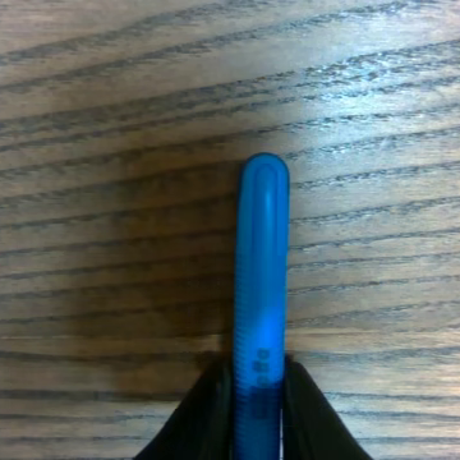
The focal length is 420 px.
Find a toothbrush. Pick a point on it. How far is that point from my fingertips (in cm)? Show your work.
Where the fingertips would meet: at (254, 378), depth ≈ 9.5 cm
Toothbrush: at (263, 187), depth ≈ 8.3 cm
Ahead = object depth - fingertip depth = 8.3 - 9.5 = -1.2 cm
Right of the fingertips ≈ 0.2 cm
Down from the fingertips ≈ -4.2 cm
Total distance = √(ahead² + right² + down²) = √((-1.2)² + 0.2² + (-4.2)²) = 4.4 cm
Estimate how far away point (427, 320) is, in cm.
9.8
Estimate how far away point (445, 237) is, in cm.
9.5
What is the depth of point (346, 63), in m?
0.09
